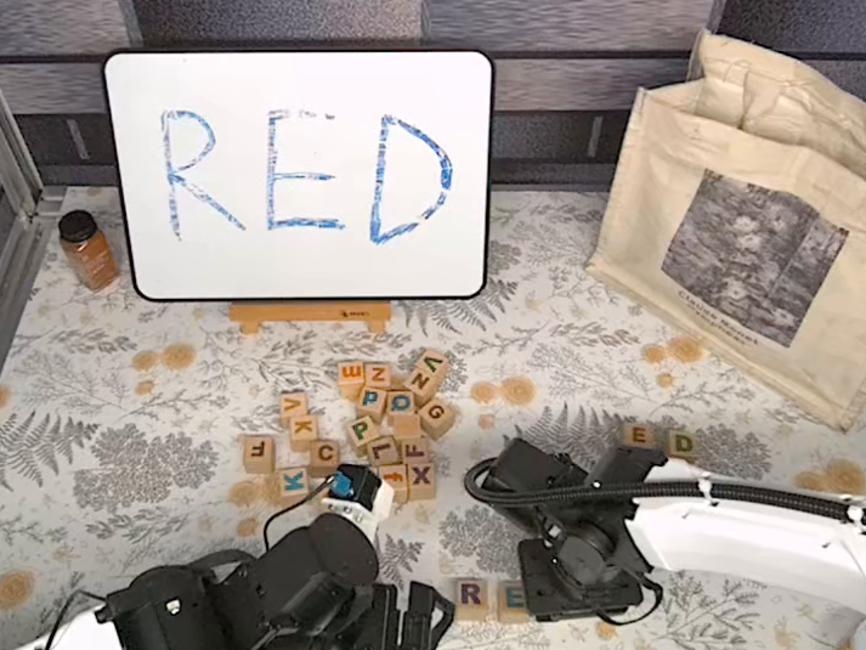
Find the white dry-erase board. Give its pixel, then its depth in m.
(250, 174), 0.984 m
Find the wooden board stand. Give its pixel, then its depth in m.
(377, 316), 1.058 m
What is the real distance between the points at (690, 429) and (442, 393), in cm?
28.4
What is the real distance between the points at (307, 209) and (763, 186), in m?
0.489
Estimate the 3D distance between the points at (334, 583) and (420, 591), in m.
0.130
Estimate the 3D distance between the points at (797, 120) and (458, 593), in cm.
62.7
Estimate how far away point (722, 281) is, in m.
0.986
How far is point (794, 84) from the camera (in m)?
0.956
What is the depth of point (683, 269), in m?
1.013
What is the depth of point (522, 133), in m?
1.209
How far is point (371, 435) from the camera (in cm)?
96.1
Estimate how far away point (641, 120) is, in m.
0.943
